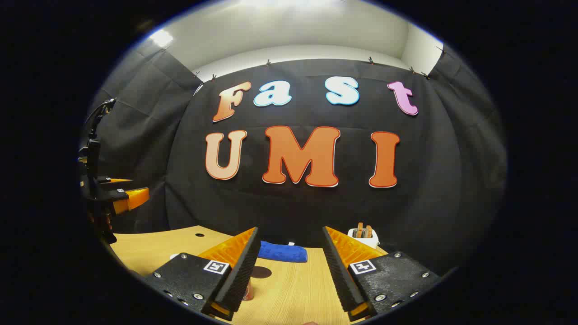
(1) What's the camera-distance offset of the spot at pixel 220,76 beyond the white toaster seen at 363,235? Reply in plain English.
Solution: The gap is 534 mm.
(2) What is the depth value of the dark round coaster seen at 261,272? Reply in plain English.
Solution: Close to 386 mm.
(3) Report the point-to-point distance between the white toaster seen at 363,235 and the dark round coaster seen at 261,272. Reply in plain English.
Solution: They're about 412 mm apart.
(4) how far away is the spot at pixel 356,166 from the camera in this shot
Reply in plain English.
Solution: 592 mm, roughly.
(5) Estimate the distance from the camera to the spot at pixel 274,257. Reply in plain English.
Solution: 499 mm, roughly.
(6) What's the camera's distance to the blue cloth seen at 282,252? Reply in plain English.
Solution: 531 mm.
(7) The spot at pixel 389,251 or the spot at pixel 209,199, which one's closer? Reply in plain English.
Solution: I'd say the spot at pixel 389,251.
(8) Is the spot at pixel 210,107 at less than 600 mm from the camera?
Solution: No.
